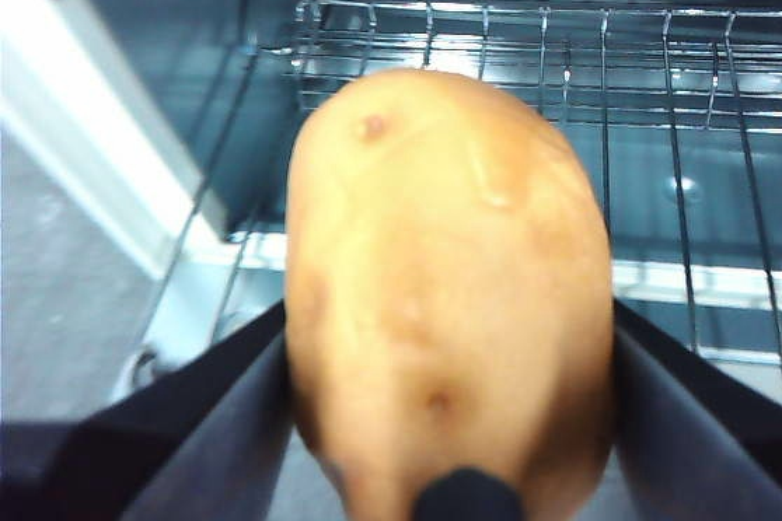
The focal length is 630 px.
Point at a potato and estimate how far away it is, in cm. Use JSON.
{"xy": [450, 306], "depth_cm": 8.4}
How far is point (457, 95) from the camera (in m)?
0.10
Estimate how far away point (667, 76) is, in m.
0.32
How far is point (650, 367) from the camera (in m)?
0.10
